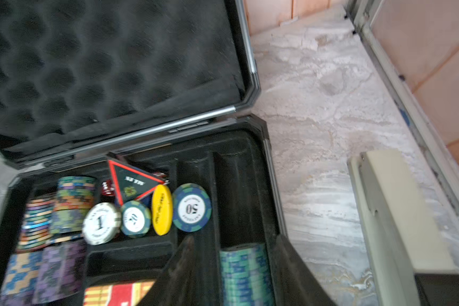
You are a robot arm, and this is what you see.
The lid at (112, 61), relative to the gripper: left side or right side? Answer in a sentence.
From the hand's current position, the lid at (112, 61) is to the left.
fingertips to the lid at (112, 61), forward component along the tool axis only? Answer in a sentence.
Ignoring sideways offset, the lid at (112, 61) is ahead of the fingertips along the gripper's pointing direction by 137 mm.
Tell me whether the lid at (112, 61) is above or below the gripper axis in the wrist view, and how far. Answer in a sentence.
According to the wrist camera, the lid at (112, 61) sits relative to the claw's center line at 77 mm up.
